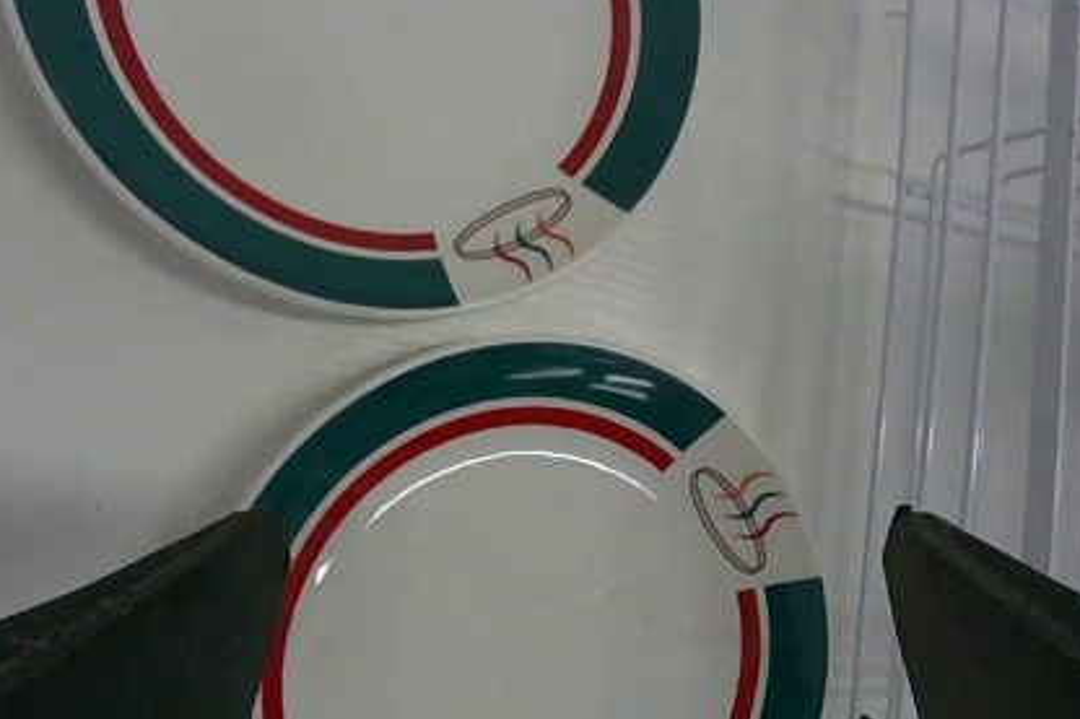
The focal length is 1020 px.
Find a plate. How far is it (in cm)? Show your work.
Position in the image: (359, 97)
Endpoints: (22, 50), (697, 50)
Size in the image = 697 - 22 = 675 px
Physical size ~ 19.6 cm
Depth = focal length * physical size / size in the image = 1020 * 19.6 / 675 = 29.6 cm
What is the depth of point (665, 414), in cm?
32.7
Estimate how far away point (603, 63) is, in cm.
32.8
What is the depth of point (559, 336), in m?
0.31
